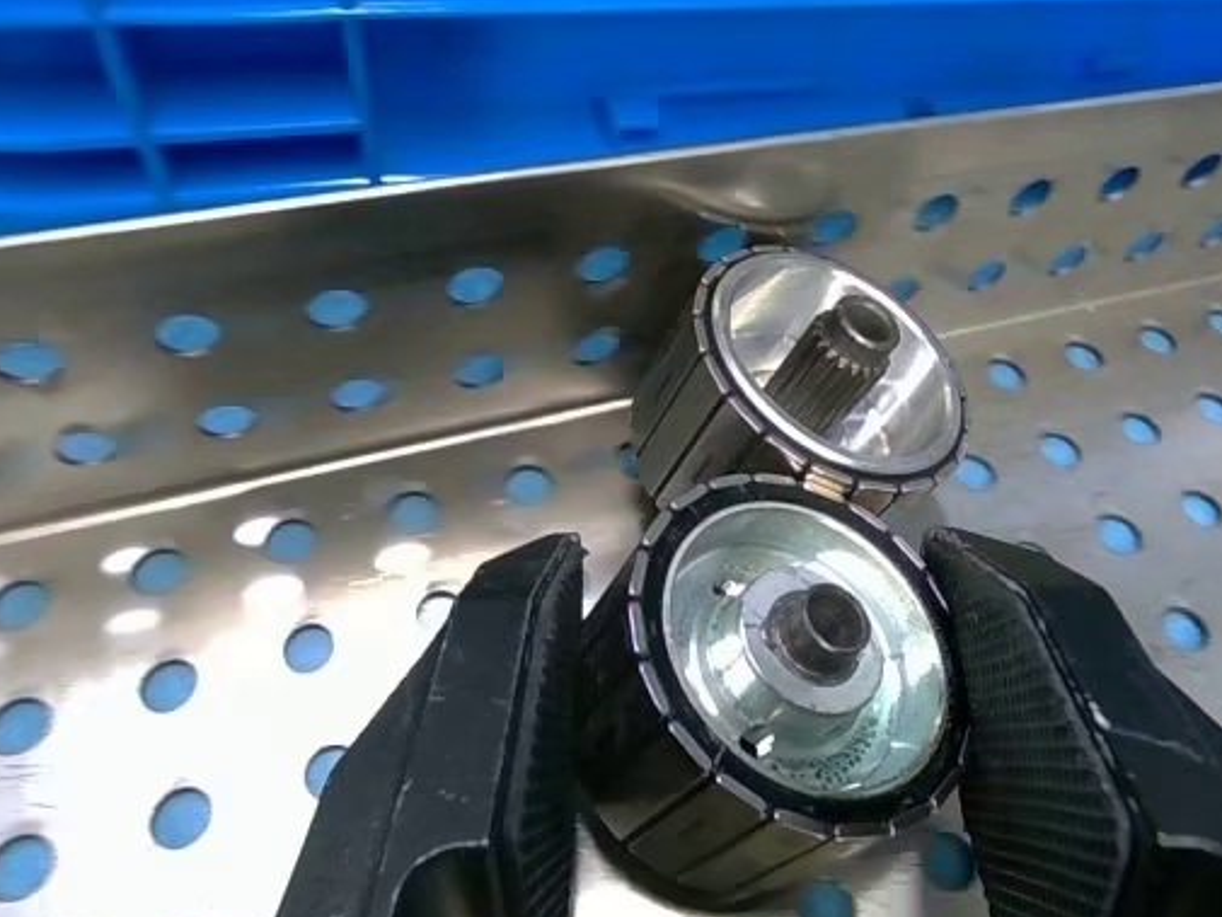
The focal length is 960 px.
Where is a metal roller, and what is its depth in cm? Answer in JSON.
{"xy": [773, 724], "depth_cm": 8.2}
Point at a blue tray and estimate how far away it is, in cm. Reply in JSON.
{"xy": [95, 61], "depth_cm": 10.0}
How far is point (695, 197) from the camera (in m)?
0.110
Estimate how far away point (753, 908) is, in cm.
9.9
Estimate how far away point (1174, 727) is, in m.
0.066
